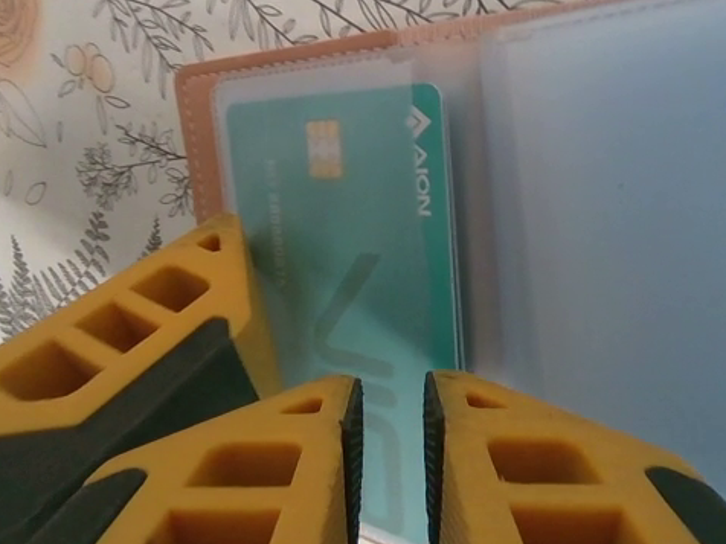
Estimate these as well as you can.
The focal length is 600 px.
From the camera's view, does the cloudy blue-grey sleeve at 708,262 sit left or right of the gripper?
Right
The cloudy blue-grey sleeve at 708,262 is fixed in place; which horizontal direction should the teal card at 359,247 be shifted to reach it?
Right
